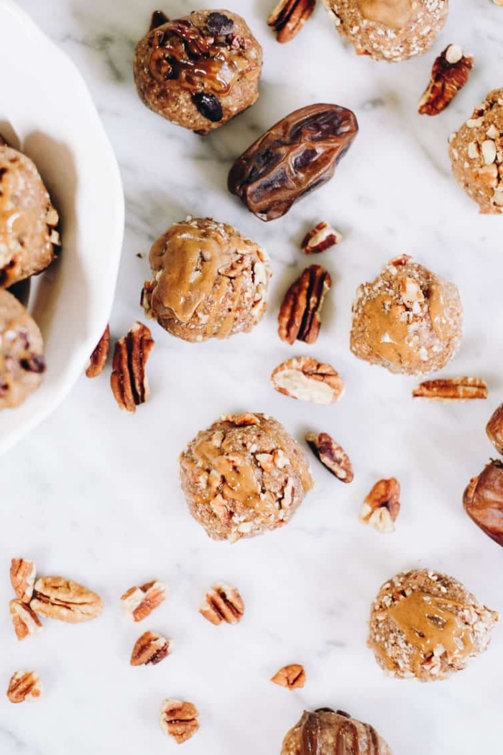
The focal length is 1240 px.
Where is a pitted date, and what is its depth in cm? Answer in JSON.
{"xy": [292, 159], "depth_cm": 36.2}
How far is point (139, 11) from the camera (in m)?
0.38
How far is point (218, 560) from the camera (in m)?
0.39
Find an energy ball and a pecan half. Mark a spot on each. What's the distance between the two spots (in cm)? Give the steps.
Energy ball: at (243, 477), depth ≈ 35.8 cm
Pecan half: at (131, 367), depth ≈ 38.3 cm
Difference across the image ≈ 4.7 cm
Depth difference = 38.3 − 35.8 = 2.5 cm
Straight-line distance = √(difference across the image² + depth difference²) = √(4.7² + 2.5²) = 5.3 cm
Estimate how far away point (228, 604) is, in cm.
39.2
